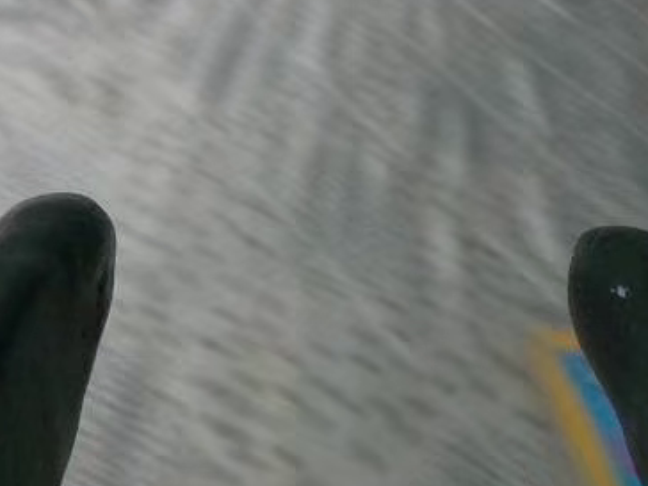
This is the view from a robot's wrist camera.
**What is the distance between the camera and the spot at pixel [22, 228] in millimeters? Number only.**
84

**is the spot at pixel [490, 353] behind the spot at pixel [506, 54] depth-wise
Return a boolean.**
false

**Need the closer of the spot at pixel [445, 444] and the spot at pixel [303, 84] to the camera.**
spot at pixel [445, 444]

